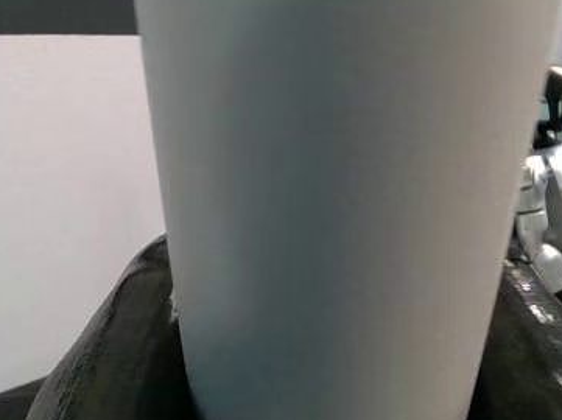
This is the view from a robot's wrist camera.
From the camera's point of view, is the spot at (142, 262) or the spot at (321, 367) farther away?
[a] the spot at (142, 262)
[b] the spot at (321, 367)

a

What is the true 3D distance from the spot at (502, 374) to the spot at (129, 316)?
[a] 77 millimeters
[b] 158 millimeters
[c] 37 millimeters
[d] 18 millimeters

c

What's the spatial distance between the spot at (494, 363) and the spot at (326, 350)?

19 millimeters

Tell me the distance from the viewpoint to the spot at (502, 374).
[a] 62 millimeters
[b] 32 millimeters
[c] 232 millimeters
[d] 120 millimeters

a

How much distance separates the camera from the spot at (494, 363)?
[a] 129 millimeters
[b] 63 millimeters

b

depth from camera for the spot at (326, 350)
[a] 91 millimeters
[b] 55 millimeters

b

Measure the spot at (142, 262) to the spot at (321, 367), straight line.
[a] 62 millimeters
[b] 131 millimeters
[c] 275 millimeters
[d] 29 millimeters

d

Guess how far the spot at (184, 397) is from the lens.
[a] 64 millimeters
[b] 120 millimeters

a

